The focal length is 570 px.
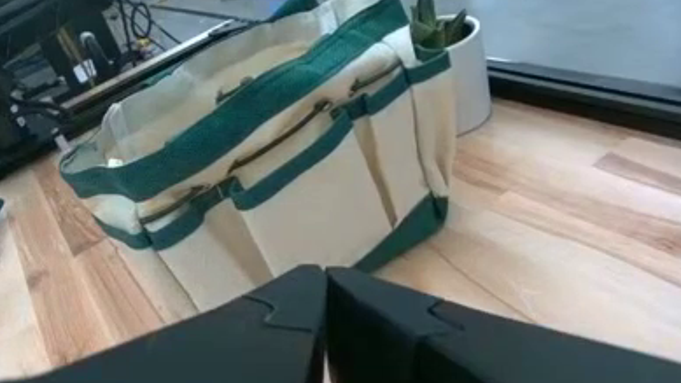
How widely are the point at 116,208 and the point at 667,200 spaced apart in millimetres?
305

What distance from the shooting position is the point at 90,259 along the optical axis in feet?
1.488

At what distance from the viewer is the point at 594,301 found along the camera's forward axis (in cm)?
30.2

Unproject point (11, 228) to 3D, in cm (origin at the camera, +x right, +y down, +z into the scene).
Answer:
(-33.5, 3.8, 54.0)

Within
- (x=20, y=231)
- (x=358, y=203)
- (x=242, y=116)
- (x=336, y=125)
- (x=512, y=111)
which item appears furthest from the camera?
(x=20, y=231)

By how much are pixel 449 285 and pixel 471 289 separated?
13 millimetres

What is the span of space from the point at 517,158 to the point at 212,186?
25.2 centimetres

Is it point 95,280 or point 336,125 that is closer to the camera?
point 336,125

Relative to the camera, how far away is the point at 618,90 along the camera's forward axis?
16.68 inches

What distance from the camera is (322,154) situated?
0.897 feet

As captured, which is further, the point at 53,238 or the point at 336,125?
the point at 53,238

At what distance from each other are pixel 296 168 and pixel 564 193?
19.5 cm

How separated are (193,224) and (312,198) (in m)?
0.063

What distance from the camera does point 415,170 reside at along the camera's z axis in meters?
0.329

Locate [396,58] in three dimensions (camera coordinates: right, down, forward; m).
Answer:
(0.026, -0.066, 0.286)

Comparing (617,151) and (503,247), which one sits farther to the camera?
(617,151)

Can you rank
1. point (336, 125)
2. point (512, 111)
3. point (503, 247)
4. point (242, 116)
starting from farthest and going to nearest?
point (512, 111), point (503, 247), point (336, 125), point (242, 116)

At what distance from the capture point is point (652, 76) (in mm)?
2093

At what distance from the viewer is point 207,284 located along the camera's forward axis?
261 millimetres

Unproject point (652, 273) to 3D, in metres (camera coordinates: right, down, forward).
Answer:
(0.157, 0.042, 0.308)

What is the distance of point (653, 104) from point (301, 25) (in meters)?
0.241

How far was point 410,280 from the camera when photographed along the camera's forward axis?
34.4 cm

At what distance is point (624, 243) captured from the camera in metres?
0.329
